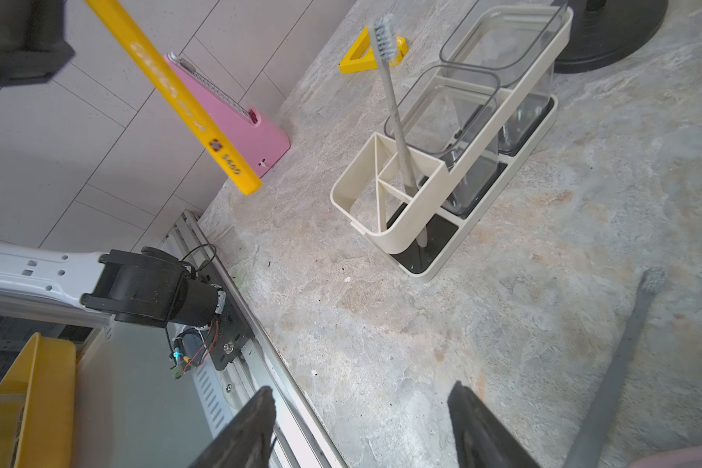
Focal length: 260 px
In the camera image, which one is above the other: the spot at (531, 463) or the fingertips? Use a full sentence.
The fingertips appear above the spot at (531, 463) in the camera image.
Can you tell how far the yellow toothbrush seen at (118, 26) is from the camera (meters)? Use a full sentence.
The range from the camera to the yellow toothbrush seen at (118, 26) is 0.122 m.
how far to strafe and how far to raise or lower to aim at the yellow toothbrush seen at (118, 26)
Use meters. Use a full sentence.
Depth aside, aligning with the yellow toothbrush seen at (118, 26) needs a move of 0.115 m left and 0.119 m up.
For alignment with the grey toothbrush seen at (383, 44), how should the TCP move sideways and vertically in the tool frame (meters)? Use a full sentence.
To point right at the grey toothbrush seen at (383, 44), I need to shift 0.011 m right and 0.120 m up.
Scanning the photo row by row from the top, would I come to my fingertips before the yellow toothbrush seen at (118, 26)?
No.
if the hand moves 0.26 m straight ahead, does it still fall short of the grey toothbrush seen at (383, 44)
no
